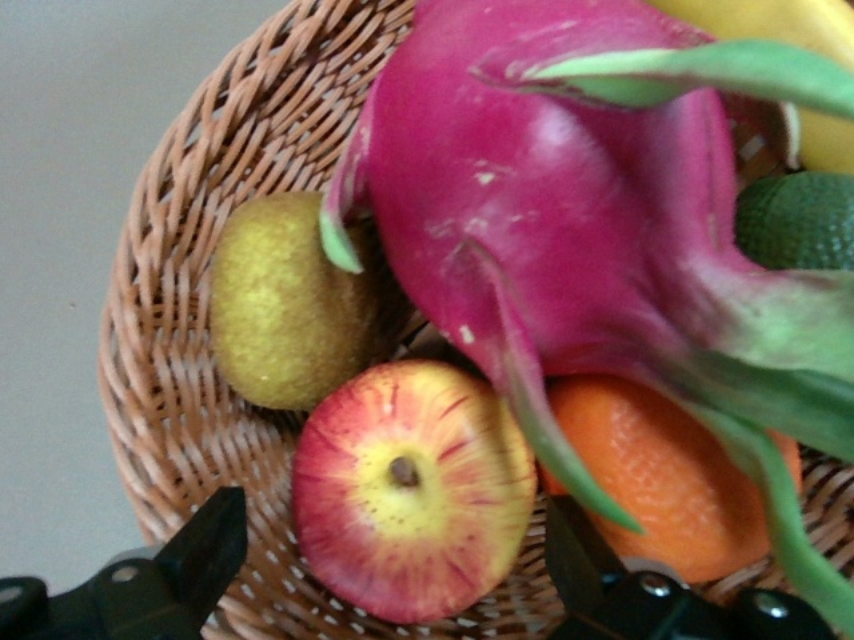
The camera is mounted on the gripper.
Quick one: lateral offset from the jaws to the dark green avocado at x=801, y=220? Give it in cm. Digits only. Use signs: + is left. -11.6
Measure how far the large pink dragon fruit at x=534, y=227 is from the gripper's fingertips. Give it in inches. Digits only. 4.1
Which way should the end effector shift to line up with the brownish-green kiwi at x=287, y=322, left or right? left
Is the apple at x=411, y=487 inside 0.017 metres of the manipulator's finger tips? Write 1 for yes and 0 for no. 0
